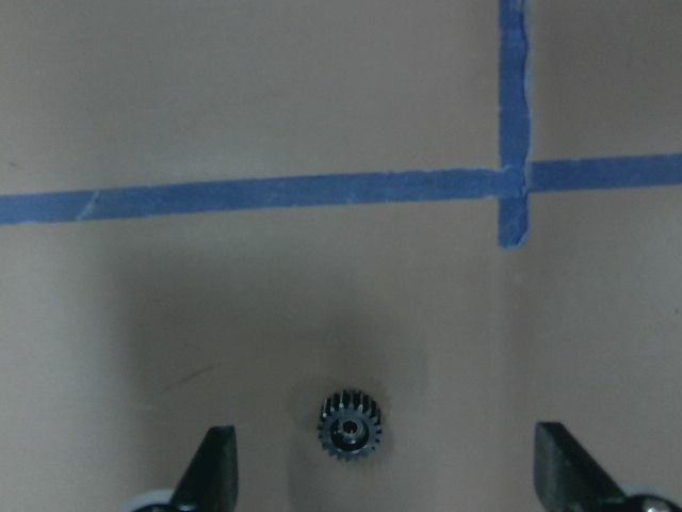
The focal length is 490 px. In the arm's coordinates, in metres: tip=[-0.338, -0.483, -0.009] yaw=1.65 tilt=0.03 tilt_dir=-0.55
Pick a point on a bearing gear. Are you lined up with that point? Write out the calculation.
Bearing gear: pixel (348, 427)
Going straight down, the gripper lands at: (382, 434)
Offset right in the picture ≈ -0.011 m
Offset up in the picture ≈ 0.004 m
Picture right, in the arm's axes = (cos(yaw), sin(yaw)) = (cos(1.65), sin(1.65)) = (-0.079, 0.997)
Picture up, in the arm's axes = (-sin(yaw), cos(yaw)) = (-0.997, -0.079)
Move = offset right × picture right + offset up × picture up = -0.011 × (-0.079, 0.997) + 0.004 × (-0.997, -0.079) = (-0.003, -0.011) m
New position = tip + move = (-0.338, -0.483) + (-0.003, -0.011) = (-0.341, -0.494) m
Length of the move = √((-0.003)² + (-0.011)²) = 0.011 m
Lined up (within 0.02 m)? 0.011 < 0.02, so yes
